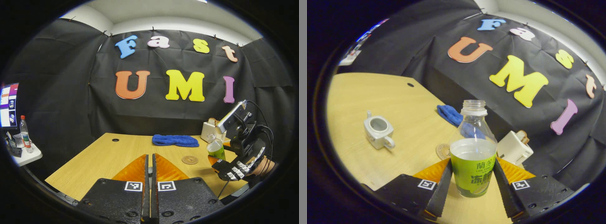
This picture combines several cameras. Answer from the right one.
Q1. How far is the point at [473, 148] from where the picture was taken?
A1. 10.3cm

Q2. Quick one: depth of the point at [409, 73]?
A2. 89.4cm

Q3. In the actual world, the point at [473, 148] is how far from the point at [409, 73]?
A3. 107.7cm

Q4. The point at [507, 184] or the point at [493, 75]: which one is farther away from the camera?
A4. the point at [493, 75]

